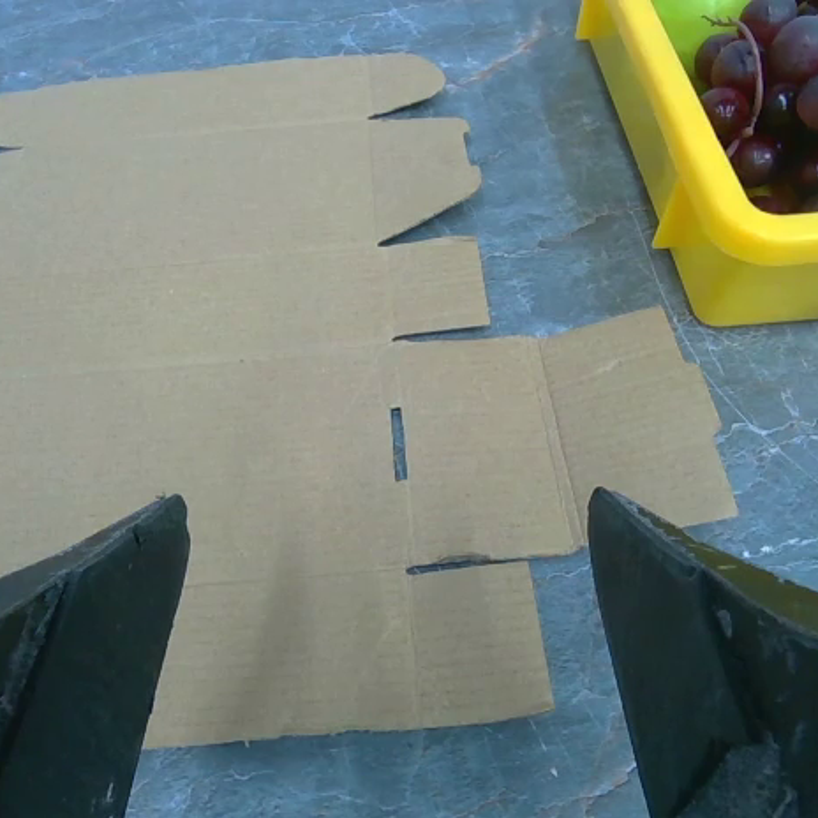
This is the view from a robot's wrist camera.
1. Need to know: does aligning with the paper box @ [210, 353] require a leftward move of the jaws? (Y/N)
Y
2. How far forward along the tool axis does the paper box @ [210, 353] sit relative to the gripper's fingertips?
Approx. 11.3 centimetres
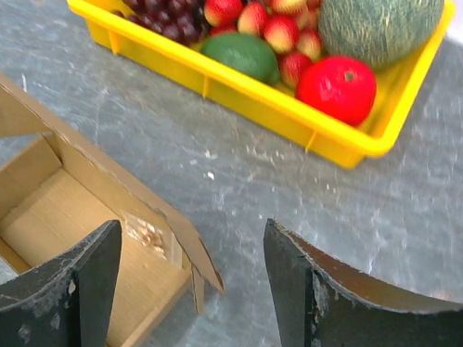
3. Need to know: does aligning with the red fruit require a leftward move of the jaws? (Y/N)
N
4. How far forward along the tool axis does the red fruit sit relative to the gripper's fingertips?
Approx. 19.8 centimetres
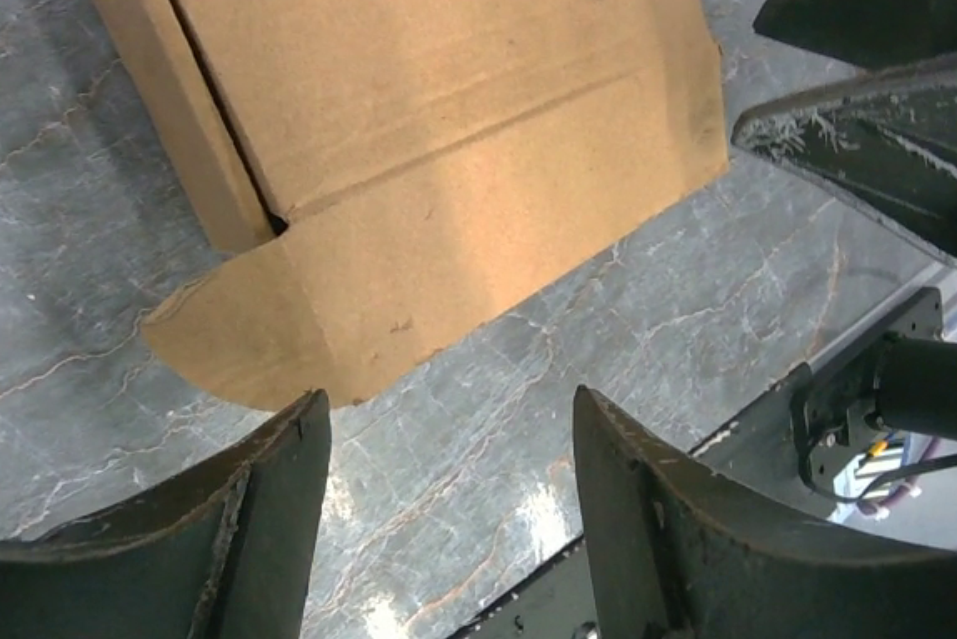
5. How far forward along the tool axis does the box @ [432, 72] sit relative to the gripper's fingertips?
Approx. 7.9 centimetres
